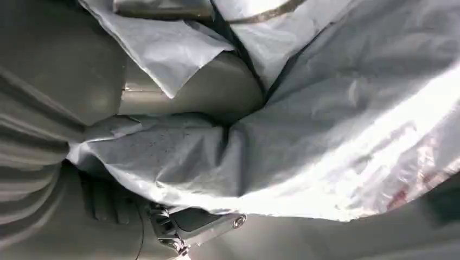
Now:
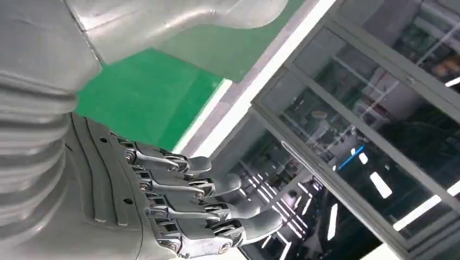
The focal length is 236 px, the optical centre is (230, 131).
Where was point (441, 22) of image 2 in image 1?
out of view
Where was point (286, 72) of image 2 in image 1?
out of view
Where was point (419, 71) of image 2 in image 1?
out of view
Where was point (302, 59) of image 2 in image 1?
out of view
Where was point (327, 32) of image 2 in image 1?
out of view
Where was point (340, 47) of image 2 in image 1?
out of view
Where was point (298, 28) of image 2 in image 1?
out of view
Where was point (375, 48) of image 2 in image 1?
out of view
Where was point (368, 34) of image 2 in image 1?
out of view
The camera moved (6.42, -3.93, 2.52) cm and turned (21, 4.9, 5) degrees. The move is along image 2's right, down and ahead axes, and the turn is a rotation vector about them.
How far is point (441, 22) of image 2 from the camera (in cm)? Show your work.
Same point in image 1: out of view, so can't triangulate
Depth by eye ≈ 199.6 cm
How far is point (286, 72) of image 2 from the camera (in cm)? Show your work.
Same point in image 1: out of view, so can't triangulate
Depth by eye ≈ 253.4 cm
